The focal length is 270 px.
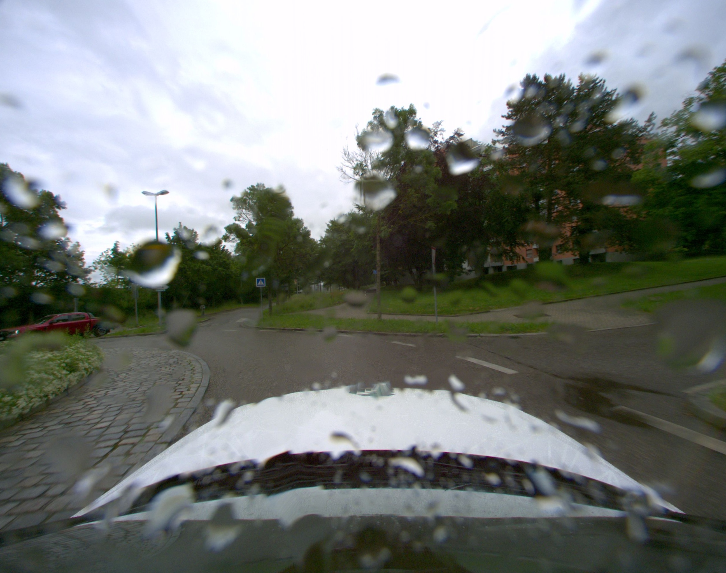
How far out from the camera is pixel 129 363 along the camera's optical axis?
22.8ft

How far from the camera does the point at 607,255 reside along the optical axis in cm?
4395

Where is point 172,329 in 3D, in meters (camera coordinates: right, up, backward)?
(-13.96, -3.11, -19.40)

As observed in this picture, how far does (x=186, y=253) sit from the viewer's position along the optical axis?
108 feet

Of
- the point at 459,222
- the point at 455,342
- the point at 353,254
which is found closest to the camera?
the point at 455,342

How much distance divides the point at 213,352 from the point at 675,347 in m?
11.4

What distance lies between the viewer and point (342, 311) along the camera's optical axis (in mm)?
19749

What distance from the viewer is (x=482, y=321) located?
407 inches

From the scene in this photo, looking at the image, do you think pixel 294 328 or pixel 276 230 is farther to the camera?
pixel 276 230

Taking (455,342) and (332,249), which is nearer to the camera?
(455,342)

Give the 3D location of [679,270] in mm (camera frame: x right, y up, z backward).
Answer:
(25613, 1162, -22330)

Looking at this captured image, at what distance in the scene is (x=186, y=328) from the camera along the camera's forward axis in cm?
2105

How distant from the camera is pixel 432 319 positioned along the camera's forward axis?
12.6 metres

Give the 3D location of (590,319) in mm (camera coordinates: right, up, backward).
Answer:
(7889, -1230, -9649)

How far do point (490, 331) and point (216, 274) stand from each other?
39.6 m

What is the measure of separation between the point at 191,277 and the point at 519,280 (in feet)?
119

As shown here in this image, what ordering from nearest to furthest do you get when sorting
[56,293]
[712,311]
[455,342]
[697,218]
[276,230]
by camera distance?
1. [455,342]
2. [712,311]
3. [697,218]
4. [276,230]
5. [56,293]

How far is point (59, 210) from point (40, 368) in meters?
22.9

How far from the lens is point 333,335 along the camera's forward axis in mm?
10783

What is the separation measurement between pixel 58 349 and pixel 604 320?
15.0m

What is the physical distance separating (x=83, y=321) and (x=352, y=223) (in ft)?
66.4

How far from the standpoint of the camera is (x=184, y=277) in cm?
3265

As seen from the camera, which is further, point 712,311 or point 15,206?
point 15,206
